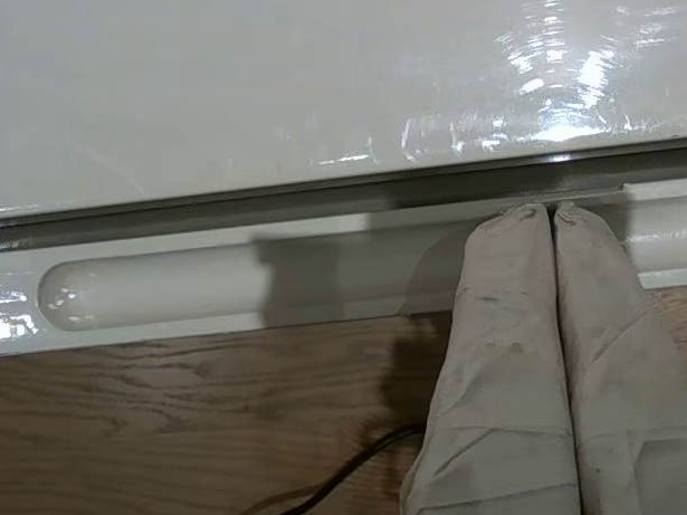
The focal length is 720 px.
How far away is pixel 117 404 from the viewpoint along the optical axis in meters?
0.78

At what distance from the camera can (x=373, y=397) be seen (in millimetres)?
719

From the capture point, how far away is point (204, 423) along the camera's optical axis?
29.82 inches

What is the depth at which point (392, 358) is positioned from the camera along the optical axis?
2.338 feet

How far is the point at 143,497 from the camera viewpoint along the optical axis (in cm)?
77.5

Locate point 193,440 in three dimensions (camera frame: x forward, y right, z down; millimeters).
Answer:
(761, -146, 185)

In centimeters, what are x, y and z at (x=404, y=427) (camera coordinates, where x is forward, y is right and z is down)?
(71.2, 6.1, 16.8)

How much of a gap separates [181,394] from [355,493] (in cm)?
20.0

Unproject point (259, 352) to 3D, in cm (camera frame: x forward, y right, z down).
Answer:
(73.9, -7.9, 9.4)

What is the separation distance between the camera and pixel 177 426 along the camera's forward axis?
76.4cm

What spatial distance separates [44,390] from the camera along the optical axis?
0.79 metres

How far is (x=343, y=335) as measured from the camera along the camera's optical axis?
0.72m

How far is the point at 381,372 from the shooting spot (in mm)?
716
